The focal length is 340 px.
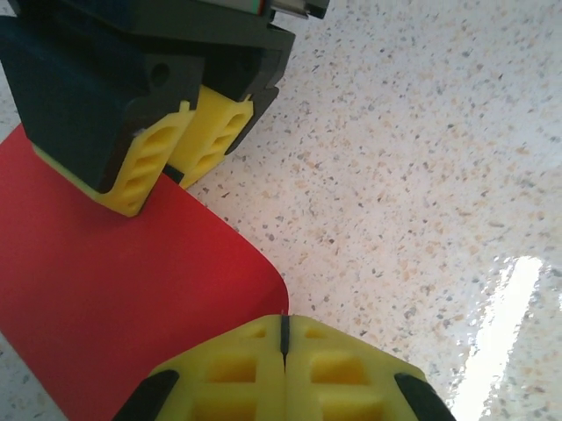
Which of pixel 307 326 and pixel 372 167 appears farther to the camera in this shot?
pixel 372 167

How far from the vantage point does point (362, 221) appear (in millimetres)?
156

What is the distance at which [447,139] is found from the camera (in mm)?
167

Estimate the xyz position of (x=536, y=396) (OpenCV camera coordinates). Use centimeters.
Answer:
(9.7, 7.1, 12.9)

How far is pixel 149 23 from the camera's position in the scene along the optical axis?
70mm

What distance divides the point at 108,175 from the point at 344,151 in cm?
10.9

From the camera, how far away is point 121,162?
0.099 m

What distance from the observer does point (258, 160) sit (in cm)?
17.0

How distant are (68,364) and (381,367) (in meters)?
0.132

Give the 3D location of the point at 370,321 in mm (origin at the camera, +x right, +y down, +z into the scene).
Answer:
(37, 46, 142)

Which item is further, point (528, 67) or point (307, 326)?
point (528, 67)

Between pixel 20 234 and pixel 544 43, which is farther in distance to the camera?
pixel 544 43

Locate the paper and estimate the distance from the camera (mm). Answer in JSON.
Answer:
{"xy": [114, 298], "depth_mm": 137}

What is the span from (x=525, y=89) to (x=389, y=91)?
6.9 cm

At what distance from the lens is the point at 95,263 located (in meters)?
0.141

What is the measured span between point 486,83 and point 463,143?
39 millimetres

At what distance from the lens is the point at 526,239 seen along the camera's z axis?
0.149 metres

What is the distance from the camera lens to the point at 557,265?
0.474ft
